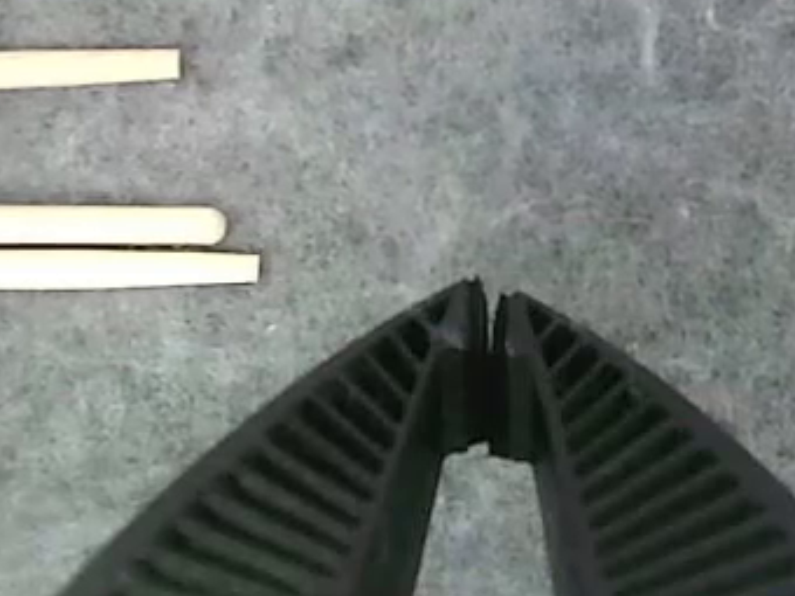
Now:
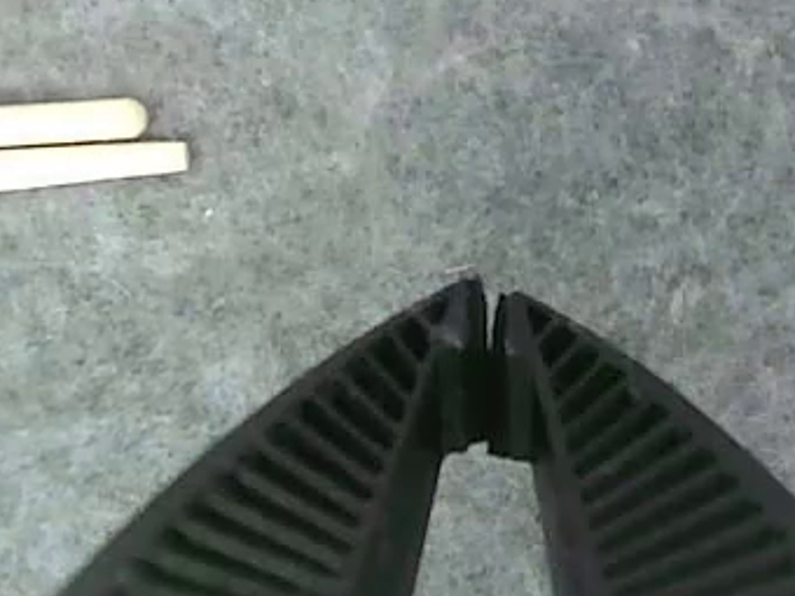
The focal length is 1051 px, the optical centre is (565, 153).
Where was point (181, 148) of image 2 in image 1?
[253, 261]
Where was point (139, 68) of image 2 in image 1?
[224, 185]
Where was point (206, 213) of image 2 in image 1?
[270, 328]
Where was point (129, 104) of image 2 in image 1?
[212, 213]
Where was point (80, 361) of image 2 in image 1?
[133, 459]
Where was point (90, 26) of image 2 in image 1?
[184, 142]
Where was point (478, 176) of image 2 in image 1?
hidden
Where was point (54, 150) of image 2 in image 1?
[138, 255]
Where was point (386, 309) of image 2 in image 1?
hidden
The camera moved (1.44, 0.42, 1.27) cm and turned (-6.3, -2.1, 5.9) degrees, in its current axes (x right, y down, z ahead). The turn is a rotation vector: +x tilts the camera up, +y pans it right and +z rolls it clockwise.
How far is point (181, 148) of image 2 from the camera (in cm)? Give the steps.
In image 1: (253, 261)
Lens distortion: small
Without the rotation = (253, 261) rotated by (6.3, 2.1, -5.9) degrees = (303, 174)
Shift in x = 303 - 181 = 122 px
Pixels from centre = 303 - 565 = -262 px
Depth = (focal length · move right - pixels from centre · move ahead) / shift = (1051 · 1.44 - (-262) · 1.27) / 122 = (1513.44 - (-332.74)) / 122 = 1846.18 / 122 = 15.1 cm
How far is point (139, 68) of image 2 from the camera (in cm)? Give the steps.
In image 1: (224, 185)
Lens distortion: small
Without the rotation = (224, 185) rotated by (6.3, 2.1, -5.9) degrees = (265, 102)
Shift in x = 265 - 139 = 126 px
Pixels from centre = 265 - 565 = -300 px
Depth = (focal length · move right - pixels from centre · move ahead) / shift = (1051 · 1.44 - (-300) · 1.27) / 126 = (1513.44 - (-381)) / 126 = 1894.44 / 126 = 15.0 cm
